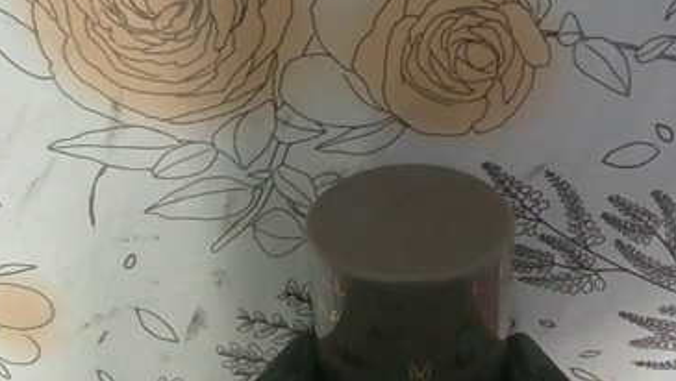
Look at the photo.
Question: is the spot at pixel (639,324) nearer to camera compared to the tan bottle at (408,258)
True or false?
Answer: False

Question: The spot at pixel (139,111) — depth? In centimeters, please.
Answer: Maybe 12.3 cm.

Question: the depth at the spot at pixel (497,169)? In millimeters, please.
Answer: 128 mm from the camera.

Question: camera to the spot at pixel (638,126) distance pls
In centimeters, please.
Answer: 12.3 cm, roughly.

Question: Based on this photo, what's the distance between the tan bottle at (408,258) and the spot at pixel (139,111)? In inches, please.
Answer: Somewhere around 1.8 in.

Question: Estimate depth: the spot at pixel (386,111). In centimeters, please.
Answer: 12.3 cm.

